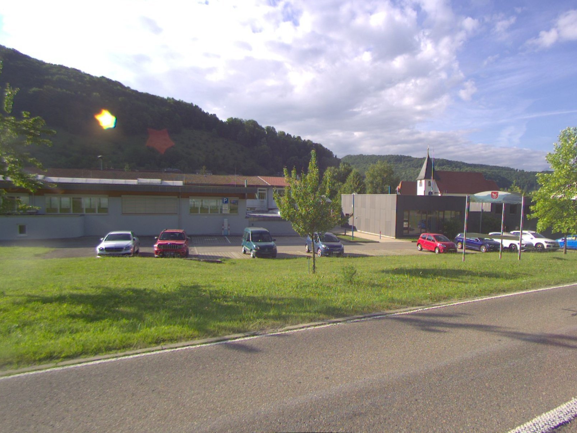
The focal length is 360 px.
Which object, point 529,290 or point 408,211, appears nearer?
point 529,290

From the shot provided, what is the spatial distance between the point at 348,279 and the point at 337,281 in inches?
12.2

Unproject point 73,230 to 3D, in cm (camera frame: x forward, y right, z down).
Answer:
(3241, -1868, 117)

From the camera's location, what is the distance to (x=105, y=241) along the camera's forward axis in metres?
20.8

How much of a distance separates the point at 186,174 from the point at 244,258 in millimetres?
40699

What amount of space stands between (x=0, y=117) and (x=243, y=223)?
28.7m

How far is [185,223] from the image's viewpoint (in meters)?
36.5

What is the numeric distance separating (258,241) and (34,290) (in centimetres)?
1484

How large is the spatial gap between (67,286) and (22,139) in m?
4.03

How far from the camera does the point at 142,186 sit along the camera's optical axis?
3421 cm

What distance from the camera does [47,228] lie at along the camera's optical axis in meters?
31.7

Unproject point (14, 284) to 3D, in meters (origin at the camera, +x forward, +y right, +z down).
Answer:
(9.79, -7.14, 1.71)

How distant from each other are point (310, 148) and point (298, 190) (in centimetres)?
199

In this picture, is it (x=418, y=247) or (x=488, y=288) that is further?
(x=418, y=247)

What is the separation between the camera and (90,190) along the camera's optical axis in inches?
1337

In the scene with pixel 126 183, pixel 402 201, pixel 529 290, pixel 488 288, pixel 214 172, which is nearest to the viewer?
pixel 529 290

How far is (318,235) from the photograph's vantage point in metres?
13.4

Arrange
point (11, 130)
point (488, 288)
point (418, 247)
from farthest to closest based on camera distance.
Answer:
point (418, 247) → point (11, 130) → point (488, 288)

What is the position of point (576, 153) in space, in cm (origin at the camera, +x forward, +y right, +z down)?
(2184, 1867, -391)

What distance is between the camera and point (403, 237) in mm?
38618

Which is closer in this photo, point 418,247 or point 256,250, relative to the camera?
point 256,250

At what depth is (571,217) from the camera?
21.0 meters

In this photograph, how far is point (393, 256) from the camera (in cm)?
2203
